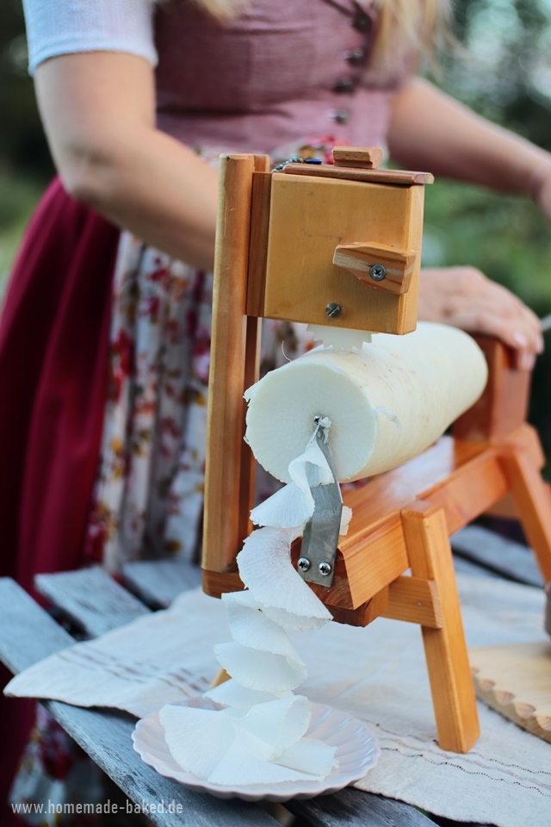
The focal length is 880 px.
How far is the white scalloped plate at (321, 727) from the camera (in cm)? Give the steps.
Edges: (140, 758), (378, 744)
Real span ≈ 15.7 cm
Apparent span = √((378 − 140)² + (758 − 744)²) = 238 px
Distance from the camera = focal length × real span / apparent span = 880 × 15.7 / 238 = 58.1 cm
